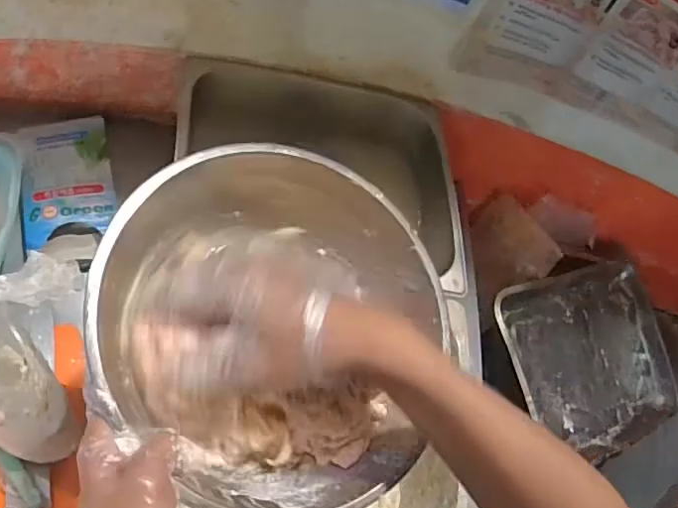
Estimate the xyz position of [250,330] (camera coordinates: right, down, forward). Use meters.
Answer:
(-0.052, 0.045, 0.349)

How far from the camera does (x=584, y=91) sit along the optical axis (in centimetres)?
75.0

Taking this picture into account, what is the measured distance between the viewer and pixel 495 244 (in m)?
0.891

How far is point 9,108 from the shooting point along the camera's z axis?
72.7 centimetres

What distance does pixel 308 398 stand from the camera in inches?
15.31

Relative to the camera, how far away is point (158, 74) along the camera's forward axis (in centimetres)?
69.1

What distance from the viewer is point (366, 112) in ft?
2.444

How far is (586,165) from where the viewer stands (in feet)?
2.983

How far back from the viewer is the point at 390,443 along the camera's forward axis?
1.403 ft

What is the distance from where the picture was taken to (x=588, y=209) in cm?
95.6
